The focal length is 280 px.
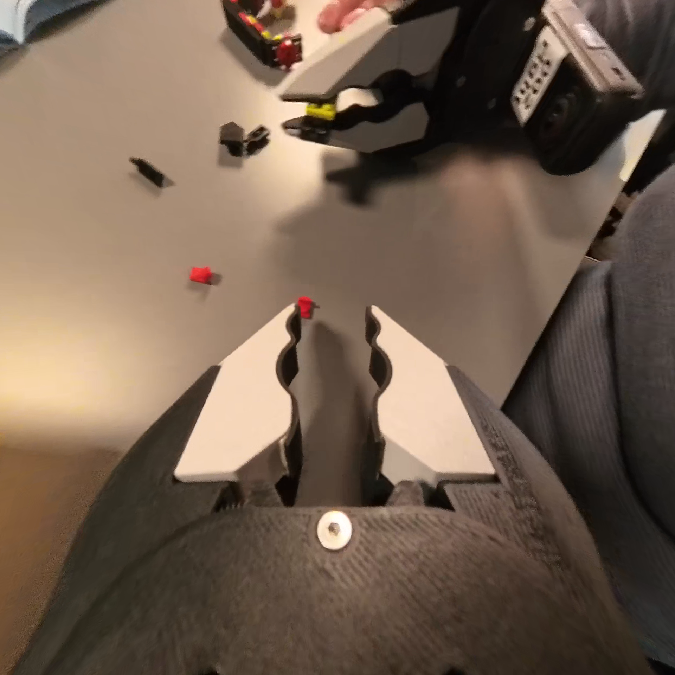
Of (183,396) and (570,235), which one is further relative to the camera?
(570,235)

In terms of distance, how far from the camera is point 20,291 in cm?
14.2

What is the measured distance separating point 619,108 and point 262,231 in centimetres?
19.7

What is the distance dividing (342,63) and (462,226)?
0.426 feet

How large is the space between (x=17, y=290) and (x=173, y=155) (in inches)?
4.60

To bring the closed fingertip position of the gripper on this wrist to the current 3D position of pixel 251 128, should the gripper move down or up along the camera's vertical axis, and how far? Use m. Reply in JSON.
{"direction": "up", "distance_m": 0.136}

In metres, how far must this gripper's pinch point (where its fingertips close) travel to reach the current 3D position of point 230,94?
0.19

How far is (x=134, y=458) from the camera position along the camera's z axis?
2.58 inches

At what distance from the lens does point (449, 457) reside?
0.07 m

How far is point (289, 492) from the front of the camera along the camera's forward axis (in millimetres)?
140

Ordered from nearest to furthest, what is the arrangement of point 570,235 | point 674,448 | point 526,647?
1. point 526,647
2. point 674,448
3. point 570,235

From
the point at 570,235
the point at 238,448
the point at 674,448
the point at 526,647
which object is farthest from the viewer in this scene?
the point at 570,235

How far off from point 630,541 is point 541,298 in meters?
0.16

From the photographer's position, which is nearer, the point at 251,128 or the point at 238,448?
the point at 238,448

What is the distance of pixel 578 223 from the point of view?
244 mm

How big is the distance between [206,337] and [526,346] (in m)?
0.20

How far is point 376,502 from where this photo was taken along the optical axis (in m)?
0.15

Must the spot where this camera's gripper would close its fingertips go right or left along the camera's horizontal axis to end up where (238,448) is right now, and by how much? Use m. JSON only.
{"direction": "left", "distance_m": 0.024}

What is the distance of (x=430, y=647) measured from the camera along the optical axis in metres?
0.04

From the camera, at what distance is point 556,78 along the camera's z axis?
16.1cm

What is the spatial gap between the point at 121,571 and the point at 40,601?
12.0 centimetres

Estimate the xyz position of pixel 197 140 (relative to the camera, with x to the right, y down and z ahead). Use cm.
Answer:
(-9.5, -13.3, 19.1)

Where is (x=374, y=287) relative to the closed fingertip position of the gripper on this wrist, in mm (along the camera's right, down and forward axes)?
(24, -18, 33)

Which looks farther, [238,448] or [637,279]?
[637,279]

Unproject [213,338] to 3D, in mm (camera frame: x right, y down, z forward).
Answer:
(-68, 0, 155)

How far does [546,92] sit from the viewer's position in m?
0.17

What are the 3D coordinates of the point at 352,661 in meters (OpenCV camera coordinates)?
(0.002, 0.043, 0.037)
